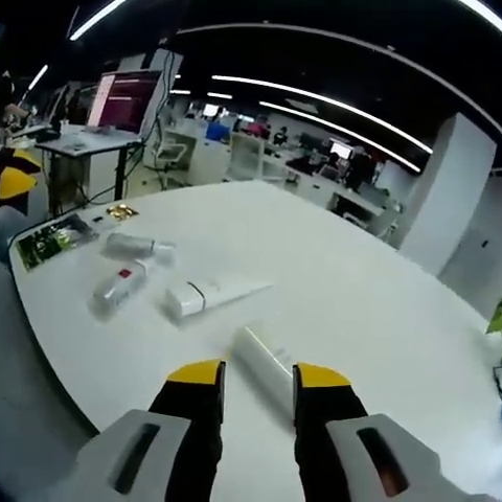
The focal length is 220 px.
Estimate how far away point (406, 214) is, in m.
2.556
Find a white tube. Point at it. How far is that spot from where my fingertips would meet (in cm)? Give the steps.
Where the fingertips would meet: pixel (273, 351), depth ≈ 12.8 cm
White tube: pixel (188, 298), depth ≈ 25.9 cm
Forward = object depth - fingertip depth = 25.9 - 12.8 = 13.1 cm
Right of the fingertips ≈ -9.1 cm
Down from the fingertips ≈ -1.0 cm
Total distance = √(forward² + right² + down²) = √(13.1² + (-9.1)² + (-1.0)²) = 16.0 cm
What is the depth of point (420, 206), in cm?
214.7
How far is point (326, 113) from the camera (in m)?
3.910
